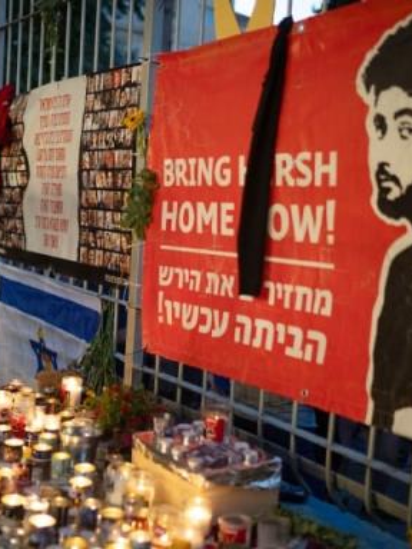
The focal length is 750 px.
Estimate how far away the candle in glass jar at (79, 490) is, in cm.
250.4
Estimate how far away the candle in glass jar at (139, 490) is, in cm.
244.7
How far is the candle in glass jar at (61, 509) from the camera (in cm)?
229.7
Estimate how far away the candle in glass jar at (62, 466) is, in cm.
268.4
